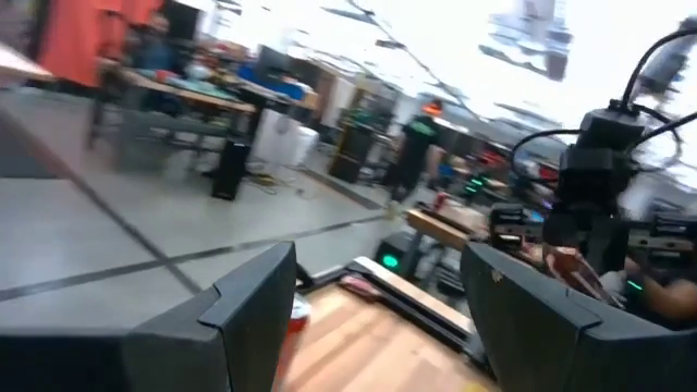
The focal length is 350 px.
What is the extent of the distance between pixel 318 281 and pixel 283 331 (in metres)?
0.676

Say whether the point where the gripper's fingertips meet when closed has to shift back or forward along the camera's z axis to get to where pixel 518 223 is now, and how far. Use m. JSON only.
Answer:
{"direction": "forward", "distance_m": 0.290}

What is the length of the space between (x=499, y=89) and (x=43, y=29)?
18.127 ft

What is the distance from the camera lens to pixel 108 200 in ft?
8.545

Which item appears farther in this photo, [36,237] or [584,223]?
[36,237]

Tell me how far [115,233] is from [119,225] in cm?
11.0

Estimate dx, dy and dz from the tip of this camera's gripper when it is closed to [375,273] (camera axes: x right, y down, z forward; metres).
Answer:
(0.052, 0.172, 0.792)

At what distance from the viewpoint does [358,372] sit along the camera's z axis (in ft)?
1.835

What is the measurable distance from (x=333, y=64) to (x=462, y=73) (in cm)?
188.4

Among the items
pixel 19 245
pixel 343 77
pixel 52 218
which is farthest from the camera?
pixel 343 77

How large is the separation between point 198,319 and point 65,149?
4.086 m

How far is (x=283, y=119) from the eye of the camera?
16.287 ft

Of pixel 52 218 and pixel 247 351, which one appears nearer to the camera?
pixel 247 351

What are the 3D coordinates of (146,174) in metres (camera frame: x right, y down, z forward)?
(-1.950, -0.231, 3.348)

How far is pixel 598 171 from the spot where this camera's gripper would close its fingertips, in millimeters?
338

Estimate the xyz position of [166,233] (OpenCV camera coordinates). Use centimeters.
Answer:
(-130.1, 24.4, 247.3)

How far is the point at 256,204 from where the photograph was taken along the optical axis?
366.9cm

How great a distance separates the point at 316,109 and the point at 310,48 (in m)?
0.895

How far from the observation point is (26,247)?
1833 millimetres

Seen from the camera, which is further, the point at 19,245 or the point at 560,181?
the point at 19,245

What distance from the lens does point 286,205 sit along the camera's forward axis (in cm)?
401.3

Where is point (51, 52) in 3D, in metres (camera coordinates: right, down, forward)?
(-3.387, -1.656, 3.956)

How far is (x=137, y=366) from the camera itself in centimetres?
3.7

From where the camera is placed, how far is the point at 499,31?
14.863 ft

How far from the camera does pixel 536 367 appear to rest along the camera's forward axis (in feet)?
0.233

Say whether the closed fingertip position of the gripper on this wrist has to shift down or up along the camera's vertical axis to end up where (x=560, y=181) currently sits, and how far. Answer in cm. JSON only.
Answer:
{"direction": "up", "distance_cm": 3.8}

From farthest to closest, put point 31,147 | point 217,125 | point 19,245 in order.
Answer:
point 217,125 → point 31,147 → point 19,245
